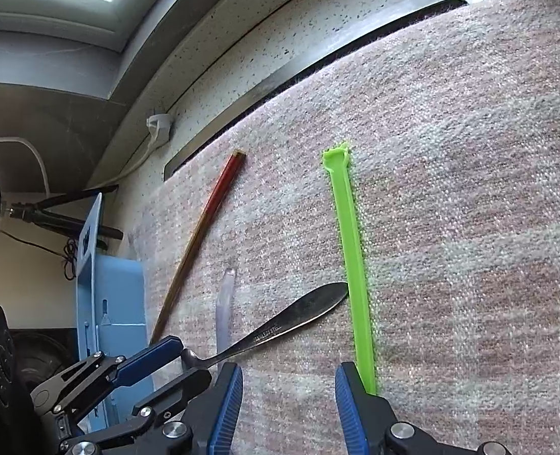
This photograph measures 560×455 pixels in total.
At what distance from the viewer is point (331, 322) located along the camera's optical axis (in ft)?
0.432

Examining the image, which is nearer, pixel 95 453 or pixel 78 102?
pixel 95 453

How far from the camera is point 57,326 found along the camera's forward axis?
473 mm

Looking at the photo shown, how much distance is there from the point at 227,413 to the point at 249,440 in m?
0.102

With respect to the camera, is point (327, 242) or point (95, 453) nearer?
point (95, 453)

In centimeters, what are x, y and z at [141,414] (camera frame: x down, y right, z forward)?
(10.2, -8.1, 14.1)

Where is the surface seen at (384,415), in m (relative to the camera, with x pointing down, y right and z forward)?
(0.054, 0.031, 0.076)

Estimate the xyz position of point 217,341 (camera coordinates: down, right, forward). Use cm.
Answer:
(7.2, -4.1, 18.9)

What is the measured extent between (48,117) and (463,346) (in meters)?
0.525

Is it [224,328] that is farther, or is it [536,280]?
[224,328]

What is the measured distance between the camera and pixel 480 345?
3.29 inches

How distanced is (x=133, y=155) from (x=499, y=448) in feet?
1.830

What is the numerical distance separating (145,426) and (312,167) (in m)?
0.162

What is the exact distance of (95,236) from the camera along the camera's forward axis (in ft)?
0.884

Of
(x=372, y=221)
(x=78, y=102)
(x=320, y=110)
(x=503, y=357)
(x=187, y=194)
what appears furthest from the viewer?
(x=78, y=102)

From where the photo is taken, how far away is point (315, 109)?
15.5cm

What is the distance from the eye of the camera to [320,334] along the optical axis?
13.4 centimetres

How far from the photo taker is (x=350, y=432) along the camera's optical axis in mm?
80

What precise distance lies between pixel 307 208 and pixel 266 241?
32mm

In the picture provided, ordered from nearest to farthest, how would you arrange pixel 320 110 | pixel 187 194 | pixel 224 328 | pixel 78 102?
pixel 320 110
pixel 224 328
pixel 187 194
pixel 78 102

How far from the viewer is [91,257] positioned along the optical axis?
0.970ft

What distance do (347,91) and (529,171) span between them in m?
0.092

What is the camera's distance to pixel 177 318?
230mm
